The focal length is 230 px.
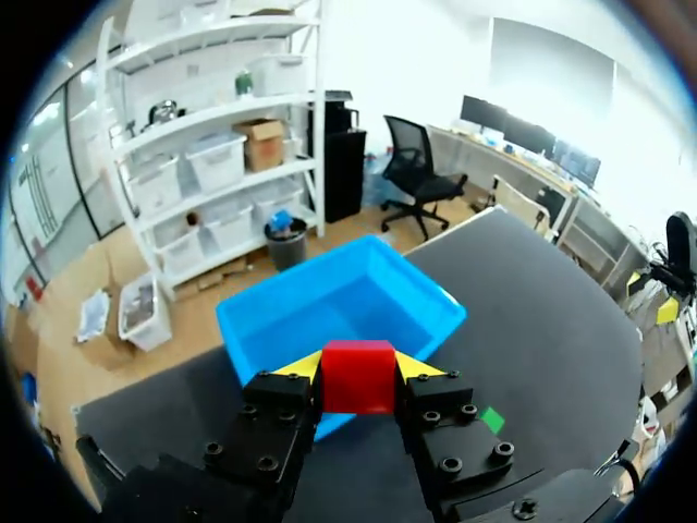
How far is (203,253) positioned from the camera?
113.0cm

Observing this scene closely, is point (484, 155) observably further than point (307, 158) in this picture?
Yes

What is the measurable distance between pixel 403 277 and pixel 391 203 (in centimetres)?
170.6

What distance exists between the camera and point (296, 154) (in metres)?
1.243

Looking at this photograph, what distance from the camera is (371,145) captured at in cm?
193.8

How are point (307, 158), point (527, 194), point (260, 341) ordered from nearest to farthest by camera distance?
point (260, 341) → point (307, 158) → point (527, 194)

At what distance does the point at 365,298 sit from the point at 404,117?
2.334m

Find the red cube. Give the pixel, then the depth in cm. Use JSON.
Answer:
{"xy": [357, 377], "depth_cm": 9.7}

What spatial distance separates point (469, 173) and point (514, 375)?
10.249ft

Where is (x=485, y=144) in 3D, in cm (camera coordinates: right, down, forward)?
(127.5, -123.2, 181.8)

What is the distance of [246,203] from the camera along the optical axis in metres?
1.203

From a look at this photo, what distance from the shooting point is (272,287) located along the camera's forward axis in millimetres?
249

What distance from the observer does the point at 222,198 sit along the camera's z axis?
3.871 feet

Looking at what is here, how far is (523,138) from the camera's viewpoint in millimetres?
1856

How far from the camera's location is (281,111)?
1.277 m

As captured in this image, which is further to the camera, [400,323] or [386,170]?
[386,170]

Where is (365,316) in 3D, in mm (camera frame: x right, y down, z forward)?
(9, 67, 305)

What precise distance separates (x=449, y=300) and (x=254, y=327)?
0.235m
